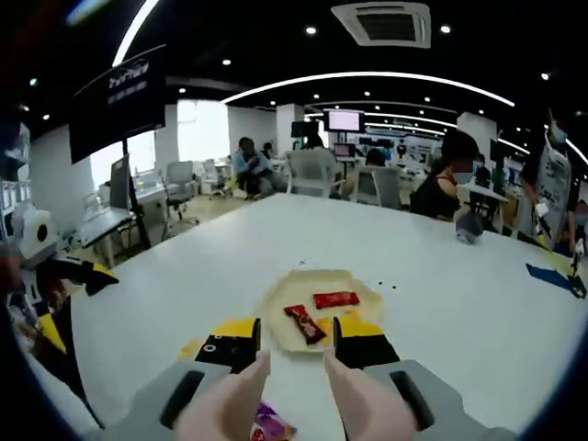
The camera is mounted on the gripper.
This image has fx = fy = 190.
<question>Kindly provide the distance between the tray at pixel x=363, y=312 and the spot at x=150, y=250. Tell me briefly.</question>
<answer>Around 67.4 centimeters, point to point.</answer>
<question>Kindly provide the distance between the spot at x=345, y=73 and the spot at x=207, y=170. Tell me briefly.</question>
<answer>Around 367.9 centimeters, point to point.</answer>
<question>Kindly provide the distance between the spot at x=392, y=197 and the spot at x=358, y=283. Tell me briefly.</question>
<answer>Around 97.7 centimeters, point to point.</answer>
